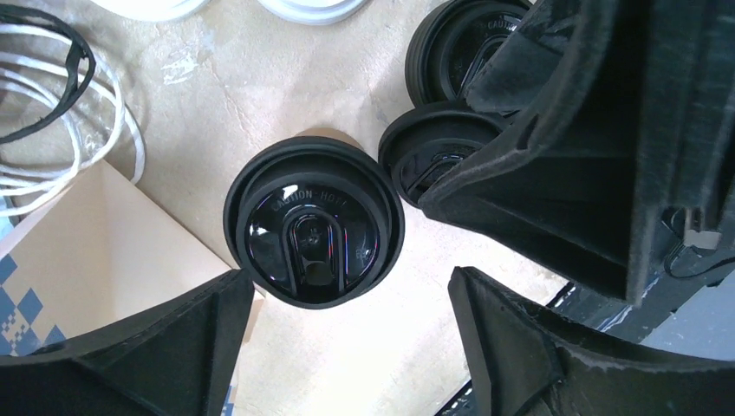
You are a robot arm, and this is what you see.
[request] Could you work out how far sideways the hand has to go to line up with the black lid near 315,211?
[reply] Left by 1.8 cm
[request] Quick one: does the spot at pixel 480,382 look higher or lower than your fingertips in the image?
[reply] Lower
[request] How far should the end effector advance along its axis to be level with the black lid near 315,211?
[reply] ~2.8 cm
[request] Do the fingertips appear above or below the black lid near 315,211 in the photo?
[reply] Below
